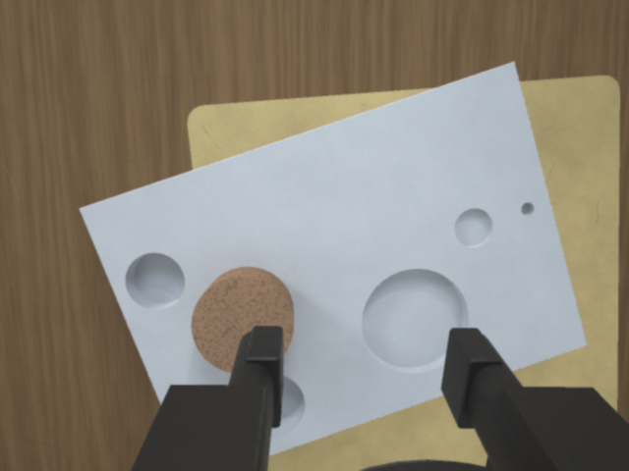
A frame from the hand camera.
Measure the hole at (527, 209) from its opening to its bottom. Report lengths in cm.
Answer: 0.4
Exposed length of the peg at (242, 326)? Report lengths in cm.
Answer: 2.1
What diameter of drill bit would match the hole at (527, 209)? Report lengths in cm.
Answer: 0.6
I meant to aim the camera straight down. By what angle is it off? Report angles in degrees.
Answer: 8
